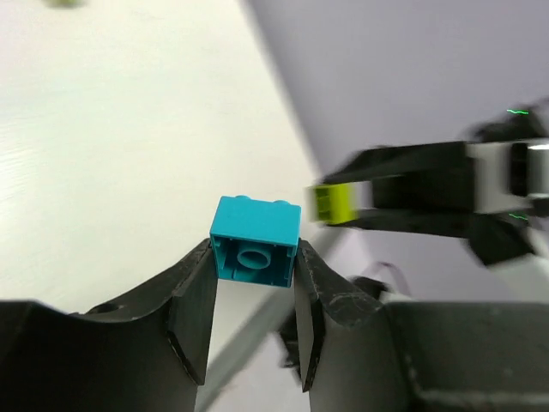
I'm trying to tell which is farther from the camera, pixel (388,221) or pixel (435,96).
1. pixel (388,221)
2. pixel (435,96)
2
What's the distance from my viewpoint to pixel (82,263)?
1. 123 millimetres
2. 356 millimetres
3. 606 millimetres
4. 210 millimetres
2
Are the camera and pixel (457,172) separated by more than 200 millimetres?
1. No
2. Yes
2
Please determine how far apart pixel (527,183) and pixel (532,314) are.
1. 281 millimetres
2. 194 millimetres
1
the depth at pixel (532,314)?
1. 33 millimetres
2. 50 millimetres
1
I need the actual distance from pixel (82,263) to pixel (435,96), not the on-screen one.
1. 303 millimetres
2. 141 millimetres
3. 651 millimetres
3
